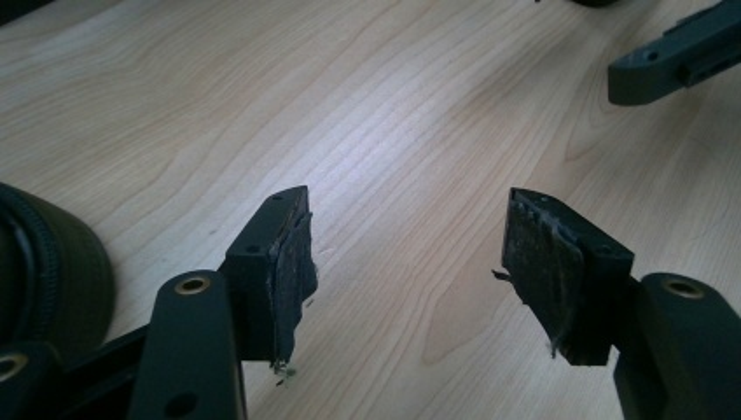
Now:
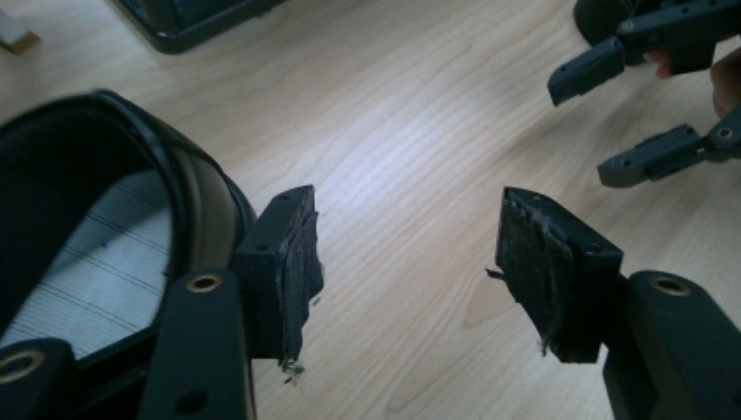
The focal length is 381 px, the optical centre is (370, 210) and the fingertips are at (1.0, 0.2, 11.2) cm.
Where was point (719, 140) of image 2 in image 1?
out of view
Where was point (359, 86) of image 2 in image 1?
[257, 55]
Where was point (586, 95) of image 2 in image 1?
[551, 45]
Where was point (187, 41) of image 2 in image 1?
[9, 10]
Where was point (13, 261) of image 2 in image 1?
out of view
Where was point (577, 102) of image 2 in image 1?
[540, 55]
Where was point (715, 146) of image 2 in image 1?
out of view
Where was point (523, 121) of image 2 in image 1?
[478, 82]
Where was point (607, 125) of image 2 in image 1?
[581, 78]
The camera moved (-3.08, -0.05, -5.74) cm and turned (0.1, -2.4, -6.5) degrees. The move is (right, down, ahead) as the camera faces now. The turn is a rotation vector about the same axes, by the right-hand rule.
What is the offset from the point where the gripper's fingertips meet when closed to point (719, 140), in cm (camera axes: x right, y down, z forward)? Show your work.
Same point in image 1: out of view, so can't triangulate
Estimated depth ≈ 17.2 cm
Right of the camera ≈ 15.9 cm
Down from the camera ≈ -3.2 cm
Offset = (right, down, depth) - fingertips = (15.9, -3.2, 17.2) - (1.0, 0.2, 11.2) = (14.9, -3.4, 6.0) cm
Between the fingers? no
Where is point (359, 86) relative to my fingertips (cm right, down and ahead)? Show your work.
Same point in image 1: (257, 55)
Lens distortion: small
Without the rotation = (257, 55) rotated by (-0.1, 2.4, 6.5) degrees = (292, 47)
Parallax in x = 292 - 359 = -67 px
Pixels from centre = 292 - 370 = -78 px
Depth = (focal length * move right - pixels from centre * move ahead) / parallax = (381 * (-3.08) - (-78) * (-5.74)) / (-67) = (-1173.48 - 447.72) / (-67) = -1621.2 / (-67) = 24.2 cm
Right of the camera = (x - centre x) * depth / focal length = (359 - 370) * 24.2 / 381 = -0.7 cm
Down from the camera = (y - centre y) * depth / focal length = (86 - 210) * 24.2 / 381 = -7.9 cm
Offset = (right, down, depth) - fingertips = (-0.7, -7.9, 24.2) - (1.0, 0.2, 11.2) = (-1.7, -8.1, 13.0) cm
Between the fingers? no
